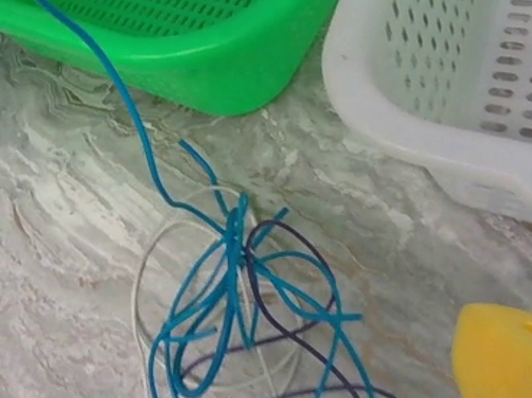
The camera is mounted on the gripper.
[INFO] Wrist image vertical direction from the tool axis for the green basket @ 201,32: up
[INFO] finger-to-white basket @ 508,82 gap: 22.5 centimeters
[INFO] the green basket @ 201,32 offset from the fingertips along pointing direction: 13.3 centimeters
